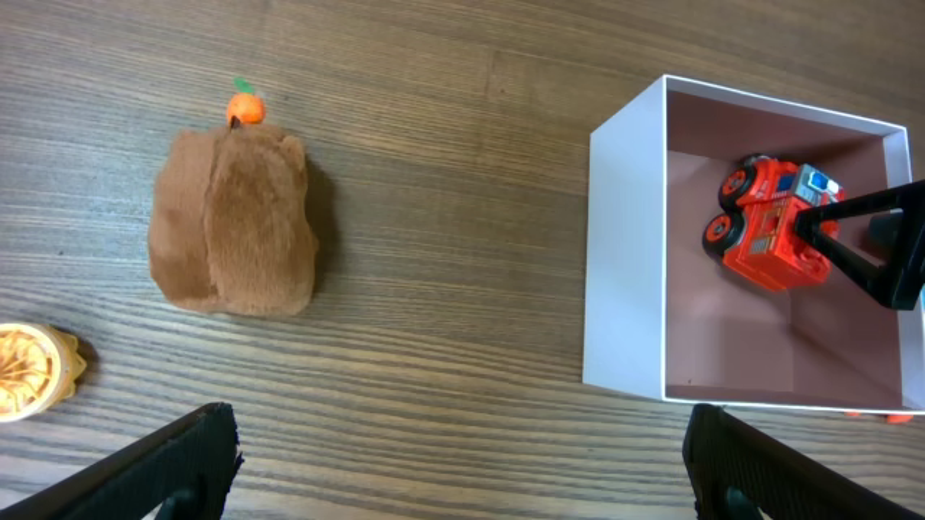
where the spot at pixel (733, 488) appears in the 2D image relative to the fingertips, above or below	below
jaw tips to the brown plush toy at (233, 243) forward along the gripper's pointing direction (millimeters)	129
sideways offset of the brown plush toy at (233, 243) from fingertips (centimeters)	11 left
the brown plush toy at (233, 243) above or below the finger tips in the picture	above
